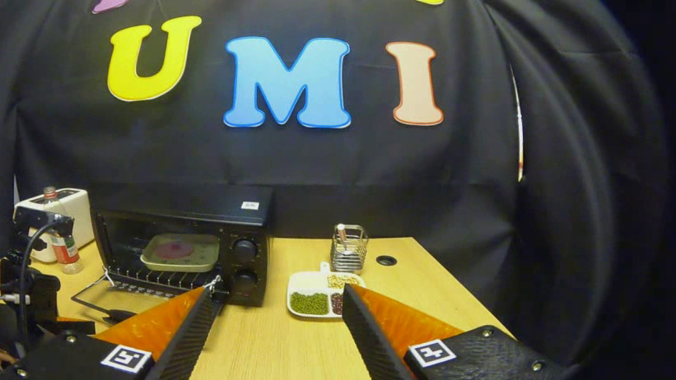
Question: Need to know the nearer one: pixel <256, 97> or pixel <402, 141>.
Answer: Pixel <256, 97>

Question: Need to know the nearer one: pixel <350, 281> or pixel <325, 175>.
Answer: Pixel <350, 281>

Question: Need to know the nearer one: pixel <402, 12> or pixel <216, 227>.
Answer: Pixel <216, 227>

